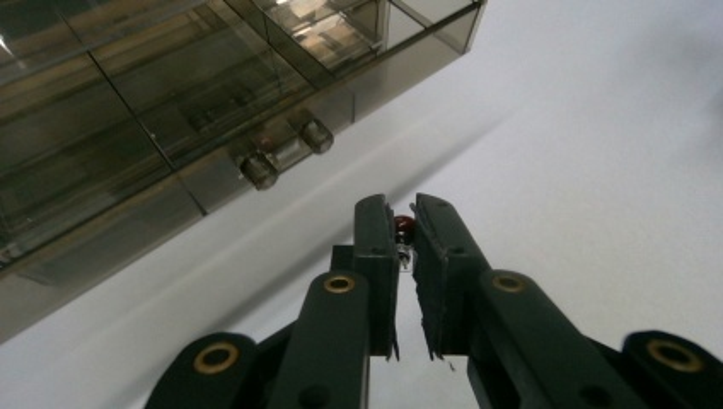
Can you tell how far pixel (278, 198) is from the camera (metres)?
~0.222 meters.

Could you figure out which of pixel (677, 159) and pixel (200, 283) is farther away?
Pixel (677, 159).

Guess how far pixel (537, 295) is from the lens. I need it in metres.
~0.067 meters.

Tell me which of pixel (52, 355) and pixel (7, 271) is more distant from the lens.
Pixel (52, 355).

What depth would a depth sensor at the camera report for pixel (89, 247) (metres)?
~0.108 meters.

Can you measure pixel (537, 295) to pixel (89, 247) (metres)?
~0.120 meters.

